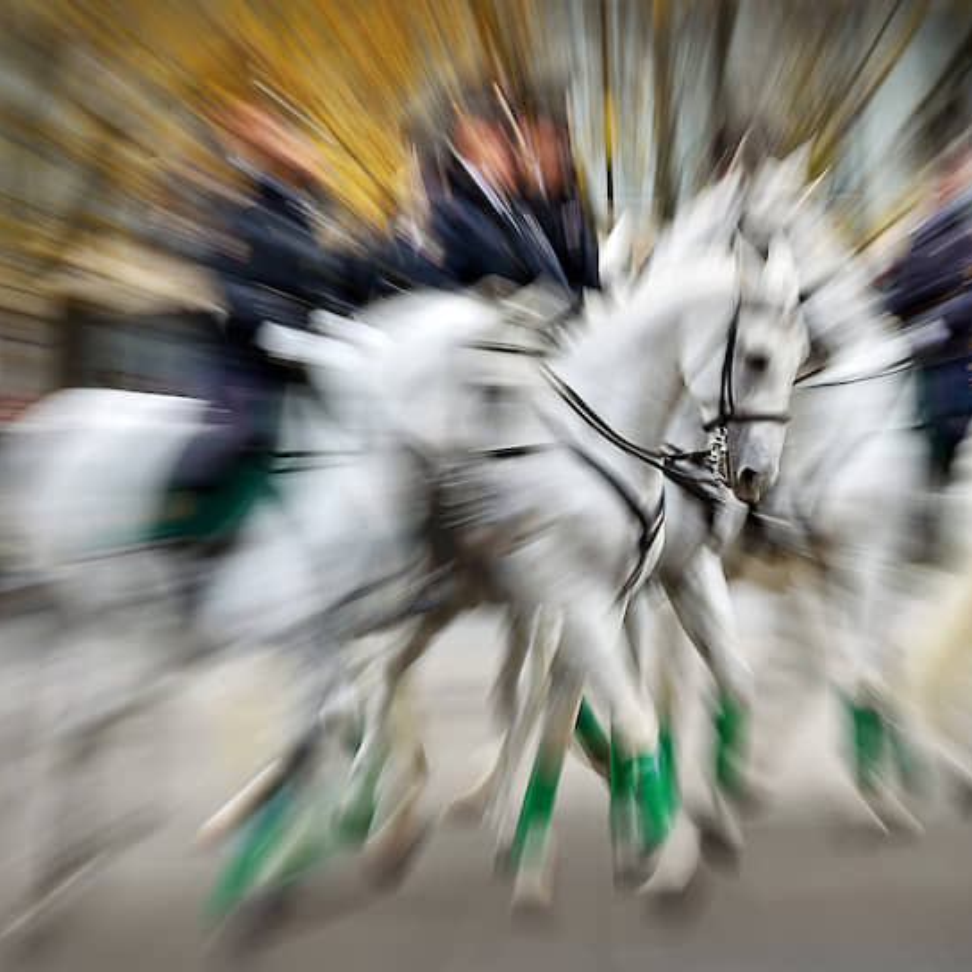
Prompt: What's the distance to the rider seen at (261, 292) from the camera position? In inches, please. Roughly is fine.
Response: 96in.

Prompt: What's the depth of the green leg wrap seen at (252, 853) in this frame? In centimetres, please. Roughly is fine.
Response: 238cm.

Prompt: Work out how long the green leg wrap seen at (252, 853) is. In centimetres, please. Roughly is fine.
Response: 40cm.

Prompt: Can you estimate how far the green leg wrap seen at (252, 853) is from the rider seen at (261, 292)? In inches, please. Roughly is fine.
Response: 57in.

